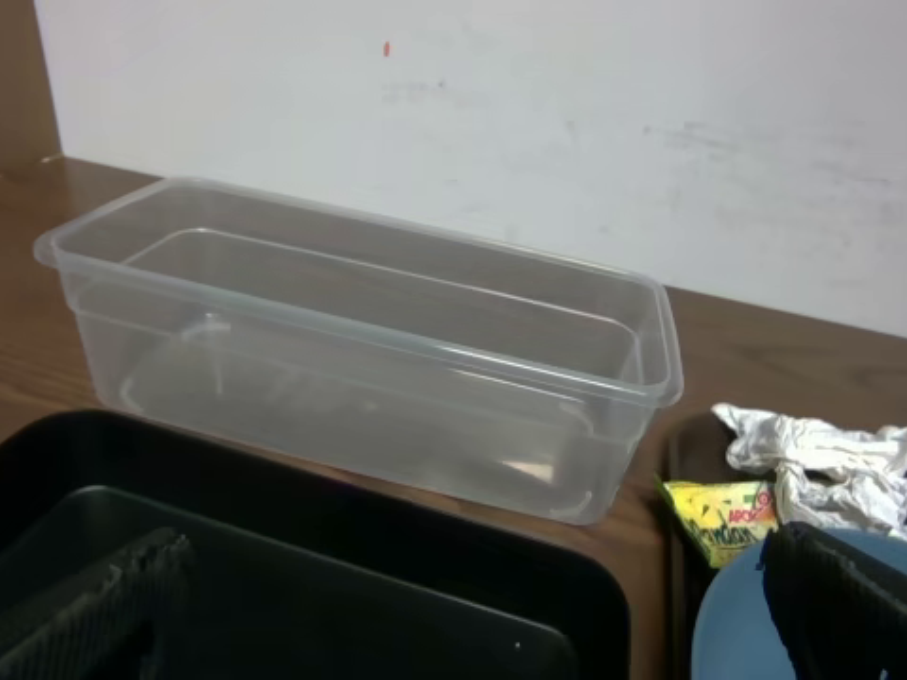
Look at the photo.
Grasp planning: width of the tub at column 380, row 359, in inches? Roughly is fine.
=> The width of the tub at column 380, row 359 is 6in.
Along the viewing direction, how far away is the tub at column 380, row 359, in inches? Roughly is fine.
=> The distance from the camera to the tub at column 380, row 359 is 11in.
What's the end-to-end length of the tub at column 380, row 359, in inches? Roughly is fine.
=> The longest side of the tub at column 380, row 359 is approximately 11in.
